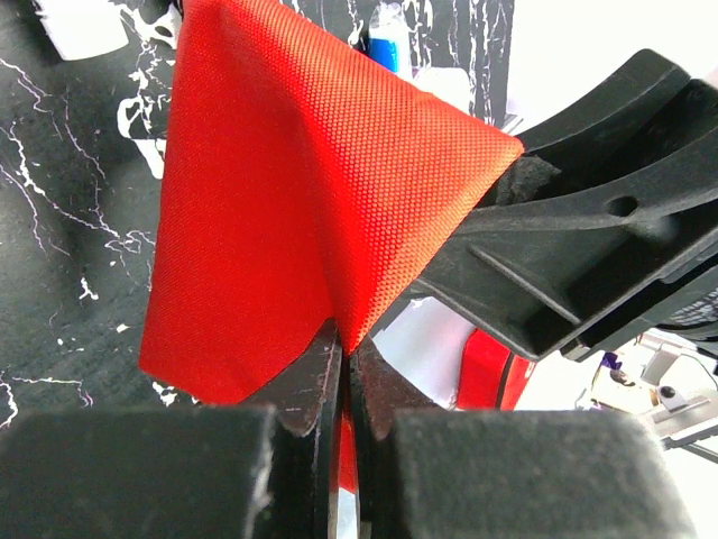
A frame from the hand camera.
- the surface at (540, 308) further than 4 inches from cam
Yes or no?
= Yes.
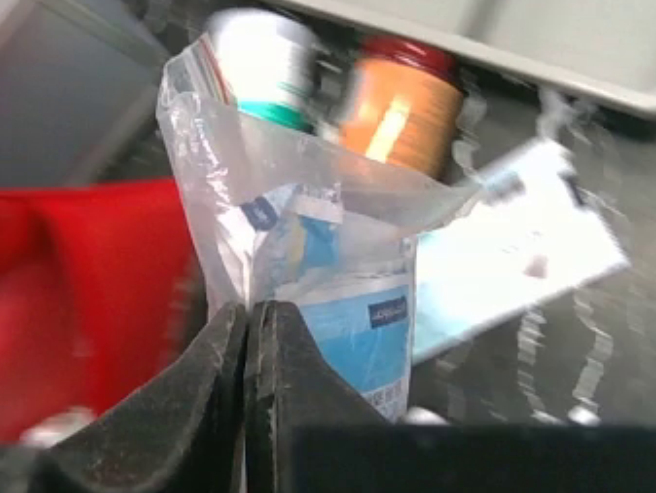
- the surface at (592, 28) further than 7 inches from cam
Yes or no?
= Yes.
